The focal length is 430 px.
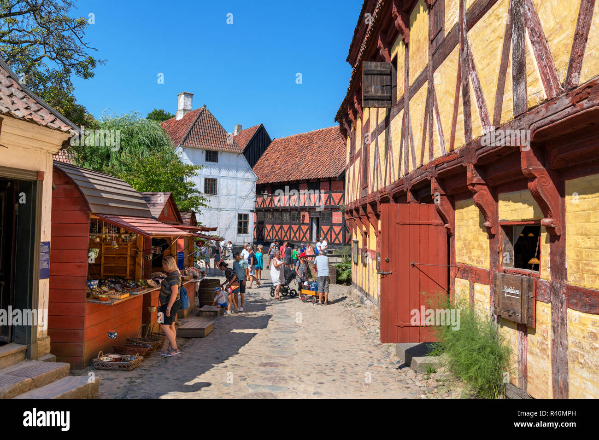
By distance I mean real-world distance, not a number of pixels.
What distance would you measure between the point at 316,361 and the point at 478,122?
15.1 ft

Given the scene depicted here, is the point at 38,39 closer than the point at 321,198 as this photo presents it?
Yes

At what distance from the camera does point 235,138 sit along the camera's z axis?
4266cm

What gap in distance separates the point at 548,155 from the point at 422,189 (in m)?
3.88

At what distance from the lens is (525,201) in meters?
4.48

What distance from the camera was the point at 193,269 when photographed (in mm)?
11742

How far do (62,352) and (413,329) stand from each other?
5.12 metres

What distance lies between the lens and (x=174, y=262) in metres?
7.39

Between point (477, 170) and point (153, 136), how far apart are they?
2003cm

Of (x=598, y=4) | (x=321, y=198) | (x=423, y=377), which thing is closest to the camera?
(x=598, y=4)

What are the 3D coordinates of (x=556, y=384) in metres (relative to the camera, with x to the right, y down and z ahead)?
(2.32, 1.48, 3.86)

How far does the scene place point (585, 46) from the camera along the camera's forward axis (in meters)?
3.23

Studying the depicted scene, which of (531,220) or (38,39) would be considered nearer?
(531,220)

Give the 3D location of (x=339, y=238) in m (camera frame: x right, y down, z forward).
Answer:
(2.53, 1.15, 27.22)

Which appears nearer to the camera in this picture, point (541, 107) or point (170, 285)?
point (541, 107)

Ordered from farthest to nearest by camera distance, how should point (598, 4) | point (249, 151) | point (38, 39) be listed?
point (249, 151), point (38, 39), point (598, 4)

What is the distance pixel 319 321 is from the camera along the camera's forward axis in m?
11.2

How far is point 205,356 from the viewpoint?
7.46 metres

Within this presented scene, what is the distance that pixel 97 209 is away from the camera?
652 cm

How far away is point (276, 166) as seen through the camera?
112 ft

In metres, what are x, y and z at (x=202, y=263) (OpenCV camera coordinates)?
(-5.25, 2.32, 23.12)

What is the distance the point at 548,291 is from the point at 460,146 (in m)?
2.28
